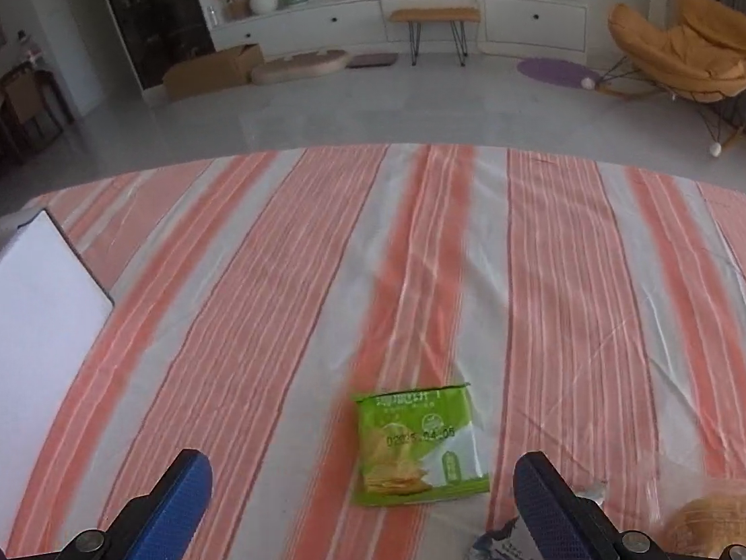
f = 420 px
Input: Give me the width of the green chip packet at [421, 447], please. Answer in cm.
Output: approx. 5.1 cm
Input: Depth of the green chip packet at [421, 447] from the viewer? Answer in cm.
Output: approx. 17.1 cm
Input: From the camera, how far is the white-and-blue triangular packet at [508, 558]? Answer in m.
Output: approx. 0.145 m
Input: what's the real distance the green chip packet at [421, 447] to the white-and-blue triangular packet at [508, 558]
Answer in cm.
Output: approx. 6.2 cm
